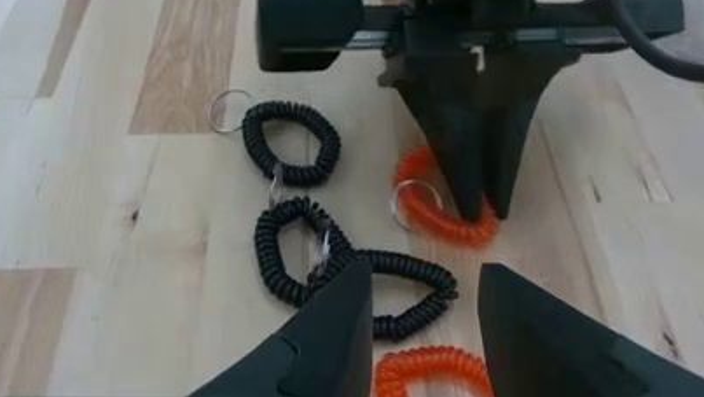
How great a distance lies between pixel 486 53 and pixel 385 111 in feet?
0.271

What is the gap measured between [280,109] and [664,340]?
7.79 inches

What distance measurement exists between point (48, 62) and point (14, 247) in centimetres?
11.7

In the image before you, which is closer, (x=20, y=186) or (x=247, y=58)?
(x=20, y=186)

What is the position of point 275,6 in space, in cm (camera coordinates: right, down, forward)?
(-2.7, -6.8, 20.0)

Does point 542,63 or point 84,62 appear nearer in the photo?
point 542,63

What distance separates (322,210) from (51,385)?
0.394 feet

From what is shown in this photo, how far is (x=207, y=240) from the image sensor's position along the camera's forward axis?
0.806 ft

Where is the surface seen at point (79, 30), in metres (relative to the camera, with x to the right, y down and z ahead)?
(-0.154, -0.095, 0.324)

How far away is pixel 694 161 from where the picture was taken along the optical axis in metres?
0.278

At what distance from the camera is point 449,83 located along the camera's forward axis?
0.737 feet

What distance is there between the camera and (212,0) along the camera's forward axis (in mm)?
343

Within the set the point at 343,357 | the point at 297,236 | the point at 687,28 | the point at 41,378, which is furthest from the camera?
the point at 687,28

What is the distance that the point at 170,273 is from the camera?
236 mm

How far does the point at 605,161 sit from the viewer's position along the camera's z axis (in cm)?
27.6

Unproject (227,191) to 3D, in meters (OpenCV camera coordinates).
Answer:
(-0.056, -0.003, 0.261)

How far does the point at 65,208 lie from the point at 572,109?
0.252 m

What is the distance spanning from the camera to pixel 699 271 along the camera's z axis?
9.50 inches

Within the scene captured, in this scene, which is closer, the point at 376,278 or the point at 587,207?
the point at 376,278

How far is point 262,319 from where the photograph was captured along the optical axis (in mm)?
225

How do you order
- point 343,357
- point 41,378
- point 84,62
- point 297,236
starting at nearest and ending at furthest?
1. point 343,357
2. point 41,378
3. point 297,236
4. point 84,62

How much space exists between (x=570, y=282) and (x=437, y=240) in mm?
58

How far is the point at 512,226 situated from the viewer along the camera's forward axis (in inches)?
9.95
